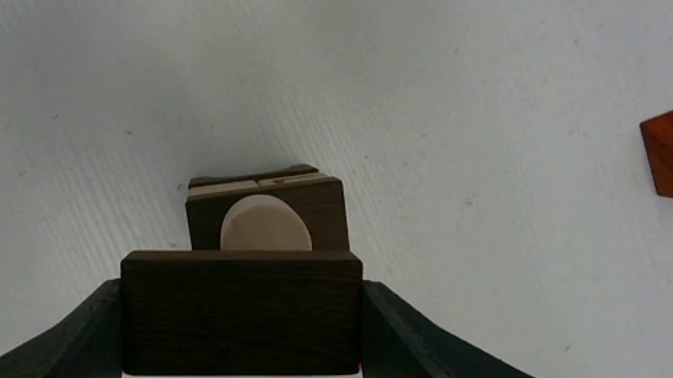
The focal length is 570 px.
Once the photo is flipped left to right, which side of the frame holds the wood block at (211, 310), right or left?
right
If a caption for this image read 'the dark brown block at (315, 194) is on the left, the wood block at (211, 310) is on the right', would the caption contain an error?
yes
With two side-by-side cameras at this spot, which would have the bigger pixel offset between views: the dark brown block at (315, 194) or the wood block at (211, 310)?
the wood block
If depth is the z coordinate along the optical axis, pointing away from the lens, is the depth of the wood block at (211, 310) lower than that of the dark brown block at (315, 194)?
yes
